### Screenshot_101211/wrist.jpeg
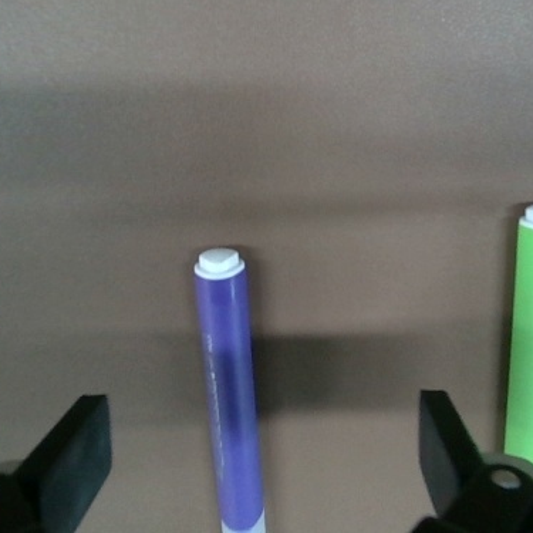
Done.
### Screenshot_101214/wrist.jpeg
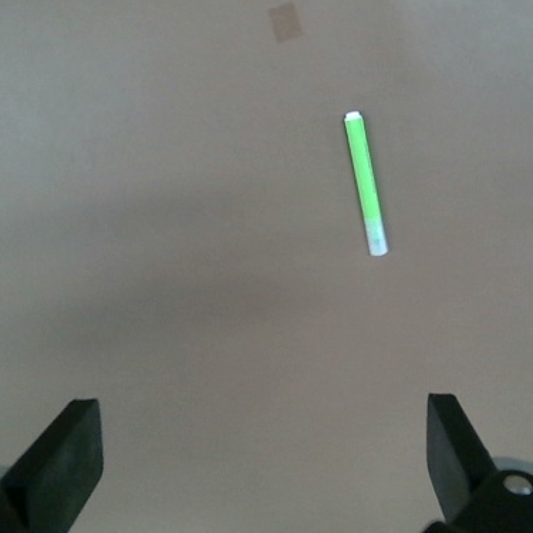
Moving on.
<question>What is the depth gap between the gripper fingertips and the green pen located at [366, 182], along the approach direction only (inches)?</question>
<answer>The green pen located at [366, 182]: 13.4 in.</answer>
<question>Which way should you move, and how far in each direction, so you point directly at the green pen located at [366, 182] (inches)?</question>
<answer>About 2.7 in right and 1.8 in up.</answer>
